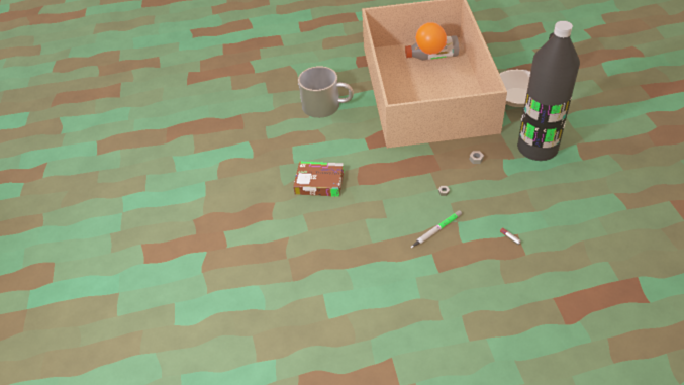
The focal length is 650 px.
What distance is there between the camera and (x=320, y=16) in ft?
5.970

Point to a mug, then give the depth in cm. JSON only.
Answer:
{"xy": [322, 98], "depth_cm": 149.1}

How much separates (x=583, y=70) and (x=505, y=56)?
0.192 m

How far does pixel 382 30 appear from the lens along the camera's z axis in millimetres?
1664

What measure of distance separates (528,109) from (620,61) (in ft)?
1.464

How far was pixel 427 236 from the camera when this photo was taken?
4.159 feet

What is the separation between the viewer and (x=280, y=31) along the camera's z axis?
5.849 ft

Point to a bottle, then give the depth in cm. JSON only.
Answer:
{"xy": [549, 95], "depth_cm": 126.2}

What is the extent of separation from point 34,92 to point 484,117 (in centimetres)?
113.3

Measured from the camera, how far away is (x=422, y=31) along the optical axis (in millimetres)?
1547

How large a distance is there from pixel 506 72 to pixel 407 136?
31.9 centimetres

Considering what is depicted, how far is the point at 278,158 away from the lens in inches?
57.20

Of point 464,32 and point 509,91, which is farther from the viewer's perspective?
point 464,32

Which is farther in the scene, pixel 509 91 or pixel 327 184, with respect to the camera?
pixel 509 91

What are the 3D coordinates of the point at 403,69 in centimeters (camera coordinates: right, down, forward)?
(15.5, -31.0, 163.2)

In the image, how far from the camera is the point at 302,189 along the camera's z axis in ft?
4.463

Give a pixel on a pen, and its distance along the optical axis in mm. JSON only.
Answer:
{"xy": [437, 228], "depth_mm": 1278}

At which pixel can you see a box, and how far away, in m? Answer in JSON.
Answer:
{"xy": [318, 179], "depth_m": 1.364}

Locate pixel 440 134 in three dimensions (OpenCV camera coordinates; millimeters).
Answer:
(218, -128, 1440)

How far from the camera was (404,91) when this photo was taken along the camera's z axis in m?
1.573
